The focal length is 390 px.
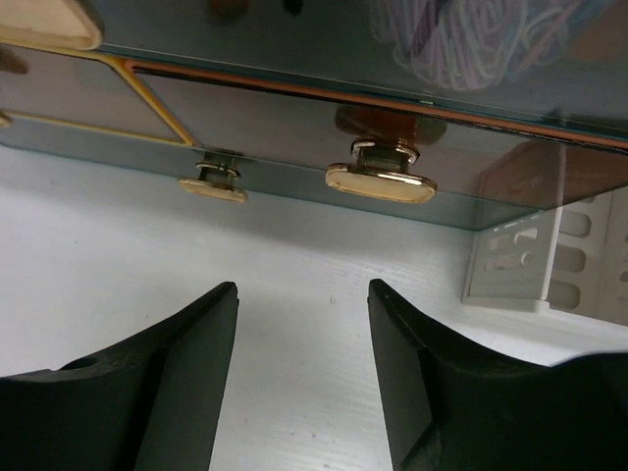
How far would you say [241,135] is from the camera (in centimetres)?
15.2

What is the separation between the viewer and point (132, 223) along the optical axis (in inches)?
10.21

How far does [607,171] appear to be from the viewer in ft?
0.390

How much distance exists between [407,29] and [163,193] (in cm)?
22.2

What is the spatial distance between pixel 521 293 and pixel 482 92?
12.1 cm

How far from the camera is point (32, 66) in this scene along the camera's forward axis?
123mm

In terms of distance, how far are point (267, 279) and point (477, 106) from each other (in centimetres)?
18.3

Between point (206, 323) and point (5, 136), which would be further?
point (5, 136)

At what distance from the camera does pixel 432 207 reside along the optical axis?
210 millimetres

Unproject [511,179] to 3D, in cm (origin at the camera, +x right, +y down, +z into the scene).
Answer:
(7.1, -2.2, 14.1)

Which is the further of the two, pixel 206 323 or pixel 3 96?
pixel 3 96

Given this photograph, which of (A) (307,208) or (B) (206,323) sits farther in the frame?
(A) (307,208)

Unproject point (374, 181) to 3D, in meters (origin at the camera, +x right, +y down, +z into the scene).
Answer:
(0.020, -0.019, 0.131)

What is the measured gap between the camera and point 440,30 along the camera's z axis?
74 millimetres

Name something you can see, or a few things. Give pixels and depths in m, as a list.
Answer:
- gold knob (381, 180): 0.130 m

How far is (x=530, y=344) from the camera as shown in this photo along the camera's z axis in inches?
9.74

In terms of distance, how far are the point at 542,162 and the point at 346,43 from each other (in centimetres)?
7.7

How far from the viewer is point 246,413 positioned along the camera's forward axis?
0.800 feet
